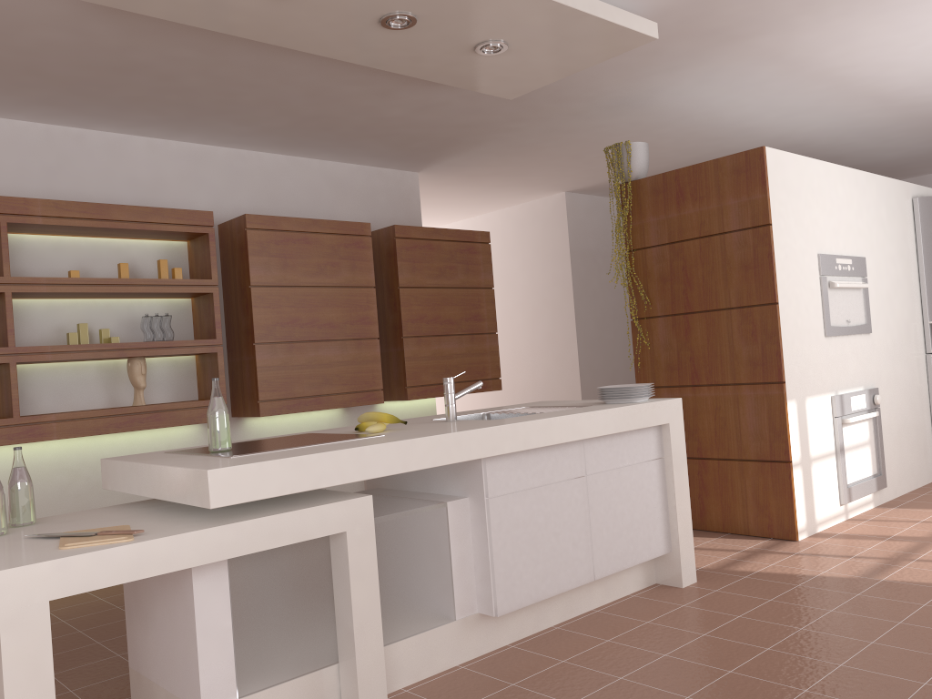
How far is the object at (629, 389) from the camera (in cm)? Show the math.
Edges: (598, 390), (654, 388)
True size ≈ 24.4 cm
Size in the image = sqrt((654 - 598)^2 + (390 - 388)^2) = 56 px
Focal length ≈ 810 px
Depth = focal length * true size / size in the image = 810 * 24.4 / 56 = 352.9 cm
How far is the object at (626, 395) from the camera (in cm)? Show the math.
Edges: (599, 397), (654, 393)
True size ≈ 23.8 cm
Size in the image = sqrt((654 - 599)^2 + (397 - 393)^2) = 55 px
Depth = focal length * true size / size in the image = 810 * 23.8 / 55 = 350.5 cm
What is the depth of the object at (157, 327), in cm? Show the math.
Edges: (156, 314), (158, 341)
True size ≈ 15.3 cm
Size in the image = sqrt((158 - 156)^2 + (341 - 314)^2) = 27 px
Depth = focal length * true size / size in the image = 810 * 15.3 / 27 = 459.0 cm
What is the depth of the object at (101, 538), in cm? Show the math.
Edges: (59, 543), (134, 532)
True size ≈ 19.6 cm
Size in the image = sqrt((134 - 59)^2 + (543 - 532)^2) = 76 px
Depth = focal length * true size / size in the image = 810 * 19.6 / 76 = 208.9 cm
